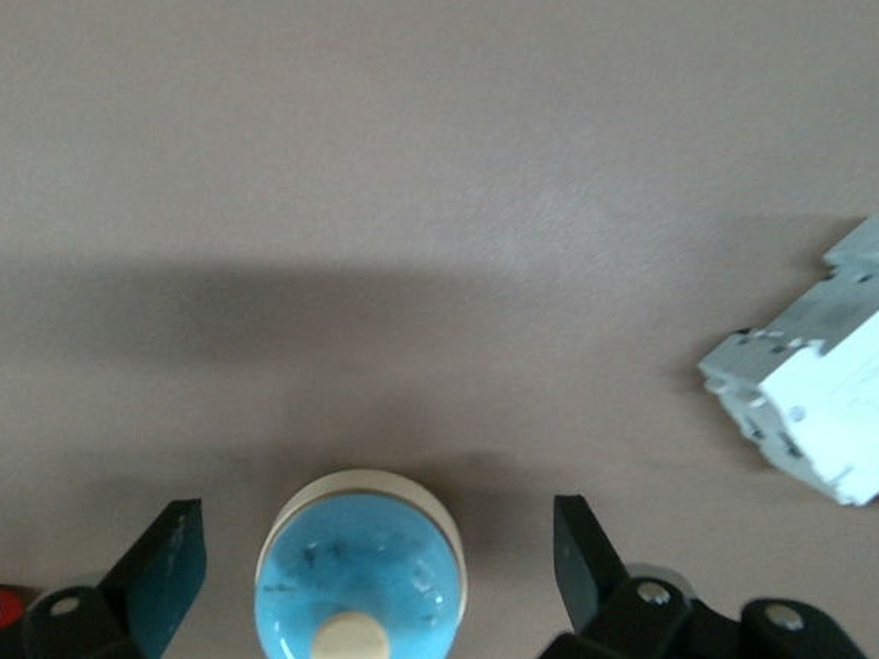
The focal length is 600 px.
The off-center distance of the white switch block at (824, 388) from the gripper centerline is 4.5 inches right.
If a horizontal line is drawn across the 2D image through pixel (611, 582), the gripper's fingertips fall above it.
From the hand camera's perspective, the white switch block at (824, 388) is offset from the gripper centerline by 1.4 inches up.
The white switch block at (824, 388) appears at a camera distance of 6.0 inches.
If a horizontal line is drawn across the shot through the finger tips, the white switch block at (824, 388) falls above it.
